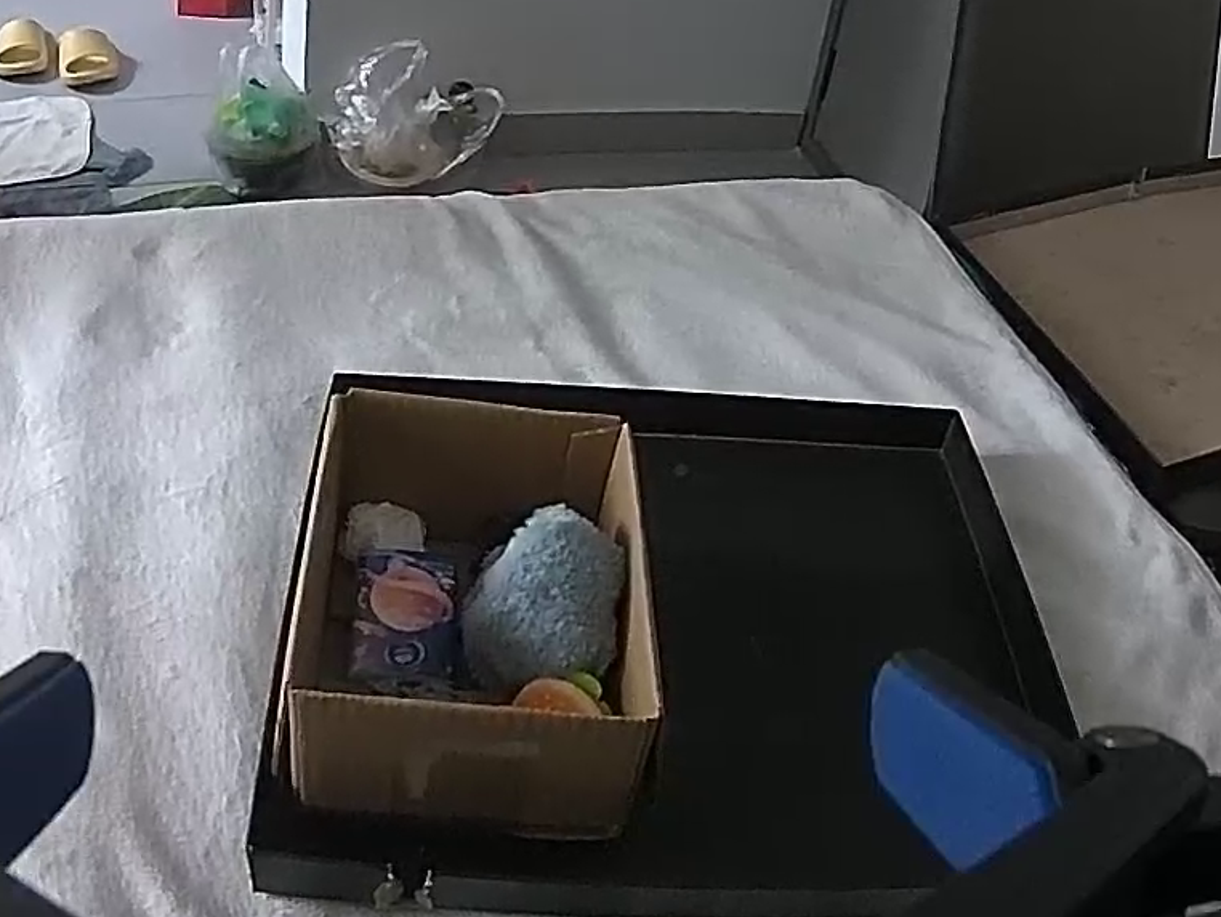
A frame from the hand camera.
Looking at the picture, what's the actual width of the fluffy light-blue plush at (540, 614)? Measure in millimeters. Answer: 65 mm, roughly.
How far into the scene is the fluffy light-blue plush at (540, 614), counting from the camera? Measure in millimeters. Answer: The depth is 495 mm.
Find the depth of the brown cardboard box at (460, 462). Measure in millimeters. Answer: The depth is 587 mm.
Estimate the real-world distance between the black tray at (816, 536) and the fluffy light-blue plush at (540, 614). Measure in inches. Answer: The distance is about 8.9 in.
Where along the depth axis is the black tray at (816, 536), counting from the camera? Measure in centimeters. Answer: Estimated at 65.0 cm.
